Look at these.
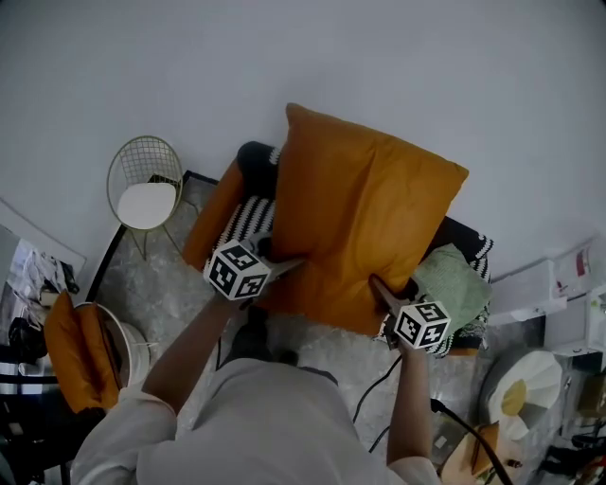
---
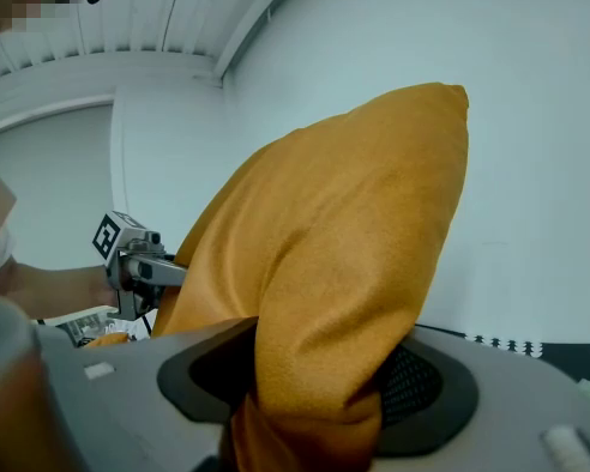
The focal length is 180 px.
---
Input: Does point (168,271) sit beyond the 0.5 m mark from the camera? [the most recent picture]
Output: No
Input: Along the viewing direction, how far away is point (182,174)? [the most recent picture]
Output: 1.48 m
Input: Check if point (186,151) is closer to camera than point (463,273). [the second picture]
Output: No
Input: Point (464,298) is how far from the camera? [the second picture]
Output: 0.54 m
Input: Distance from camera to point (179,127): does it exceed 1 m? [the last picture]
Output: Yes
